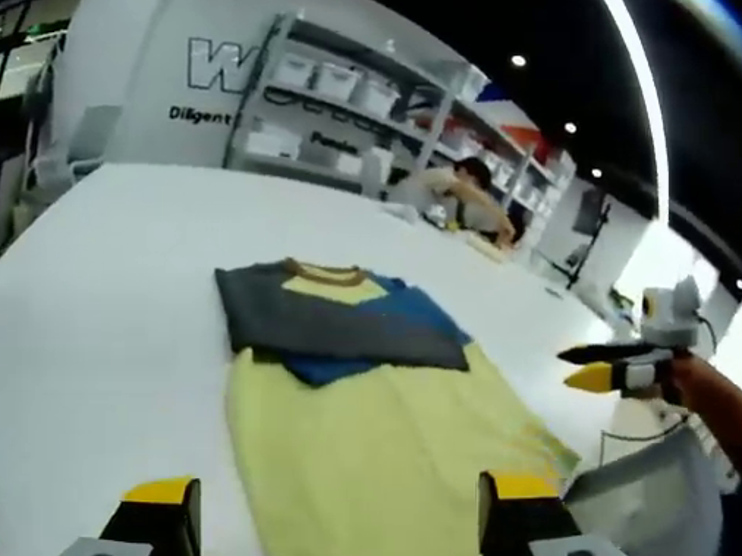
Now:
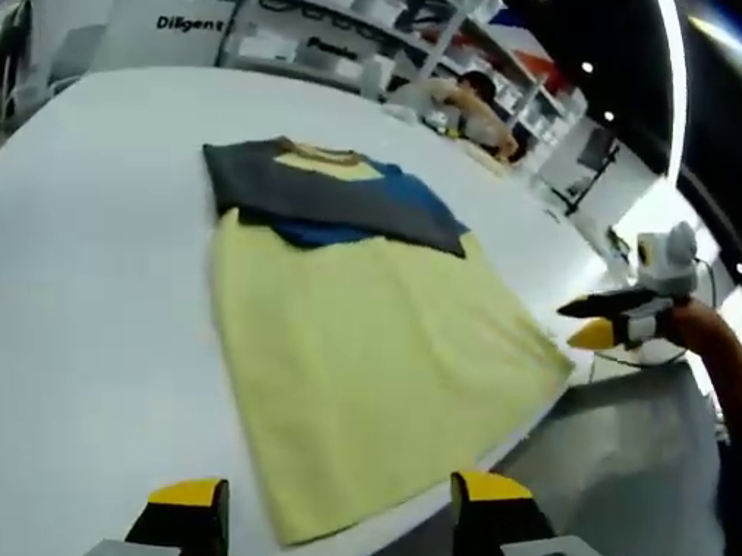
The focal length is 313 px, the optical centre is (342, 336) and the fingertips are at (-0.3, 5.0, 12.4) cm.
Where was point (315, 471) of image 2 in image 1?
out of view
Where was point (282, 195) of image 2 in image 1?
[291, 330]
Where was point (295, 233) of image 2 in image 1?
[306, 371]
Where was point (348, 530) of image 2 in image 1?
out of view
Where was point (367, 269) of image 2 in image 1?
[375, 400]
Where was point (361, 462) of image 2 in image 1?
out of view
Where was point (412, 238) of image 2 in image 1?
[417, 361]
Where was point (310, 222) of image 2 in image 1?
[319, 357]
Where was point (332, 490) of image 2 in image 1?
out of view
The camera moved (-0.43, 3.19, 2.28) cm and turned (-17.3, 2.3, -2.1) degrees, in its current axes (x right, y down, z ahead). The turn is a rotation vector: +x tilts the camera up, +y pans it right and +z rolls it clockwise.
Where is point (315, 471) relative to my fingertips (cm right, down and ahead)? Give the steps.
Same point in image 1: out of view, so can't triangulate
Depth by eye: about 15.2 cm
Right of the camera: about -1.4 cm
Down from the camera: about 7.1 cm
Offset = (right, down, depth) - fingertips = (-1.4, 7.1, 15.2) - (-0.3, 5.0, 12.4) = (-1.1, 2.1, 2.8) cm
If I closed now, would that point be between the fingertips? no
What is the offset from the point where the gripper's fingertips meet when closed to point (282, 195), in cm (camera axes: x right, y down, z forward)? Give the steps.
Same point in image 1: (291, 330)
Lens distortion: too large to triangulate
Depth by eye: about 26.7 cm
Right of the camera: about -5.6 cm
Down from the camera: about -13.1 cm
Offset = (right, down, depth) - fingertips = (-5.6, -13.1, 26.7) - (-0.3, 5.0, 12.4) = (-5.3, -18.1, 14.3) cm
If I closed now, would that point be between the fingertips? no
